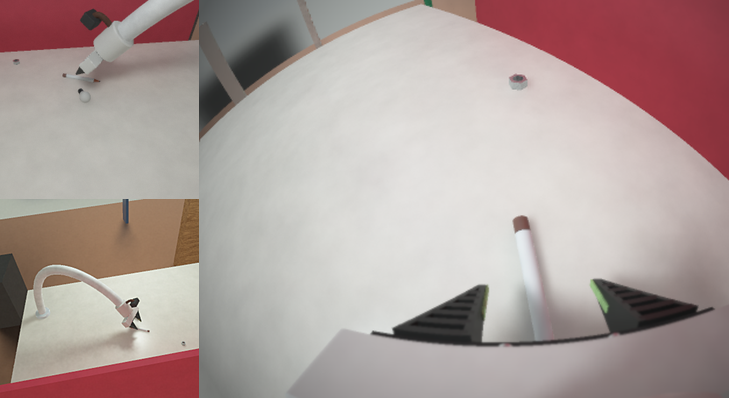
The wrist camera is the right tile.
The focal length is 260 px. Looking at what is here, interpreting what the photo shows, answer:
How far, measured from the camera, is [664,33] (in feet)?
0.844

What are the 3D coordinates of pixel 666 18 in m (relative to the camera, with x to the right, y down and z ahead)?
(0.305, -0.288, 0.236)

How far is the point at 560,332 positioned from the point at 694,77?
42.8 cm

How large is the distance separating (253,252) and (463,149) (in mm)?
255

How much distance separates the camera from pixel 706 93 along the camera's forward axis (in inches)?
9.77

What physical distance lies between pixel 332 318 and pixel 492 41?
0.418m

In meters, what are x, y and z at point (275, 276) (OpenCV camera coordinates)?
(-0.183, 0.074, 0.193)

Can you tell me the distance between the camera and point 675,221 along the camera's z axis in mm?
156

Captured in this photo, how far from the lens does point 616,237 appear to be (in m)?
0.162

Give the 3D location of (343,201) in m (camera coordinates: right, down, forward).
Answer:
(-0.115, 0.003, 0.225)

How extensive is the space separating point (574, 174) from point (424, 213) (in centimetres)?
12.7

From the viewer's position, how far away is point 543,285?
6.16 inches

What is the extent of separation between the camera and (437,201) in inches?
8.14

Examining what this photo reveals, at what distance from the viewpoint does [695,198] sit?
0.161 meters

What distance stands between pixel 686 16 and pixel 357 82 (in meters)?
0.520

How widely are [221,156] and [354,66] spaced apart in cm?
32.6

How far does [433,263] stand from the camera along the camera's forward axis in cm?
17.9

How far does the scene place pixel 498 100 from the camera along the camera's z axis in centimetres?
26.5
